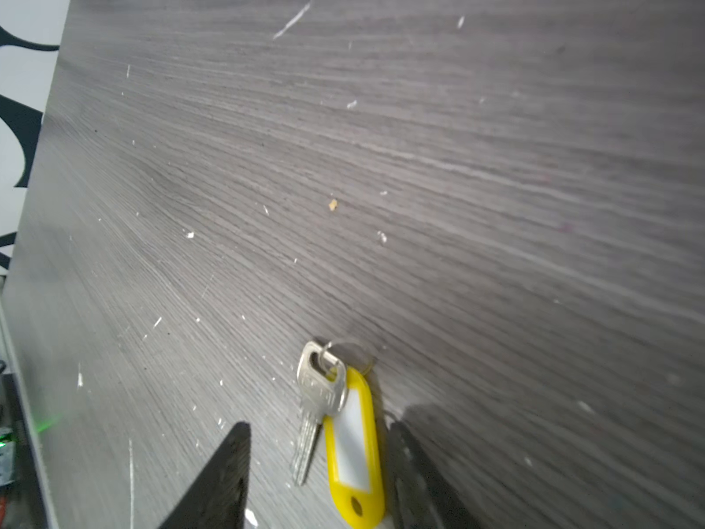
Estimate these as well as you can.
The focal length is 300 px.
Q: Depth reading at the point at column 527, row 139? In cm, please.
A: I'd say 9.3 centimeters.
Q: How far from the camera would you say the point at column 346, row 177 is? In cm, please.
A: Its depth is about 12.1 centimeters.
Q: Note to self: check how much farther the point at column 366, row 96 is from the camera than the point at column 475, row 263. In cm, please.
A: It's 2.5 centimeters deeper.
